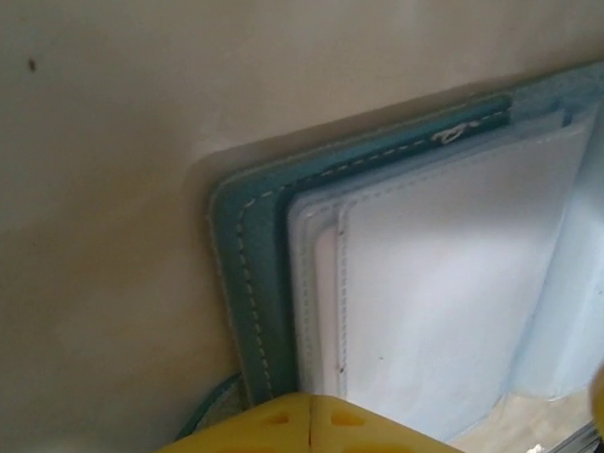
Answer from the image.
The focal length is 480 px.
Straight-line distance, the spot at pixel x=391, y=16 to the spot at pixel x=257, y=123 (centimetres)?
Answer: 2.5
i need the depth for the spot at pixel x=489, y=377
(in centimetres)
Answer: 12.8
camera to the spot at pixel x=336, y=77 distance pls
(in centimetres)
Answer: 7.0
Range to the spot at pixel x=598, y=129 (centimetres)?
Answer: 9.9
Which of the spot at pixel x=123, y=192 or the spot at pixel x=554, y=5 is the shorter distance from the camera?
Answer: spot at pixel x=123, y=192
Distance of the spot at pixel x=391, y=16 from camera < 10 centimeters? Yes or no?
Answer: Yes
